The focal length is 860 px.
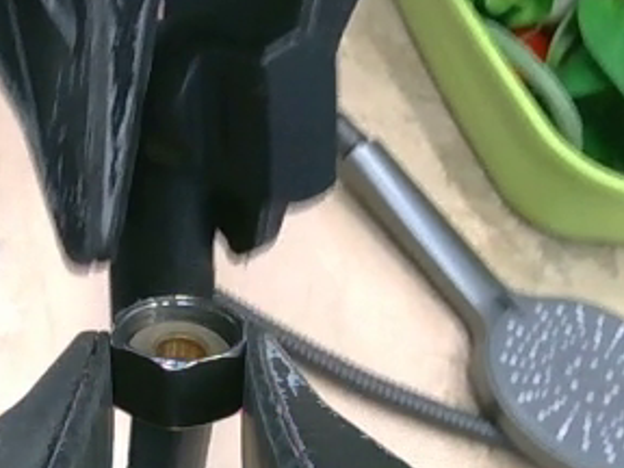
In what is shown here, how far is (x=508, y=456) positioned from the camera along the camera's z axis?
467 millimetres

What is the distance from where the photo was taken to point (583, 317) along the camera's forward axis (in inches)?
20.02

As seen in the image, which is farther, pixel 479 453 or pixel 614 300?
pixel 614 300

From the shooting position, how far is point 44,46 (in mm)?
139

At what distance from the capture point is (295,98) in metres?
0.120

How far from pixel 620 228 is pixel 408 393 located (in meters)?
0.190

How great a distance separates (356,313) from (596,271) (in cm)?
17.5

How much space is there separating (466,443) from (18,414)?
394mm

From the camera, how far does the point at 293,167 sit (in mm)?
124

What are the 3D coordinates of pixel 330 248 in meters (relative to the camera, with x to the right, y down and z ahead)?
(0.010, 0.008, 0.519)

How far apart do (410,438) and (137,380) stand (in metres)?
0.343

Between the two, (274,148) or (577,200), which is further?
(577,200)

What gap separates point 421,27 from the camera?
644 mm

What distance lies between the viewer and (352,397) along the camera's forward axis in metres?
0.460

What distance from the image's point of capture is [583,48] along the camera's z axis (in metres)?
0.549

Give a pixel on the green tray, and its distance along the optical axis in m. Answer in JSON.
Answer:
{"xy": [516, 161], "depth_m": 0.553}

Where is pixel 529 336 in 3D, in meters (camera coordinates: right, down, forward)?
(0.117, 0.056, 0.487)

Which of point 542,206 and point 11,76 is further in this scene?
point 542,206
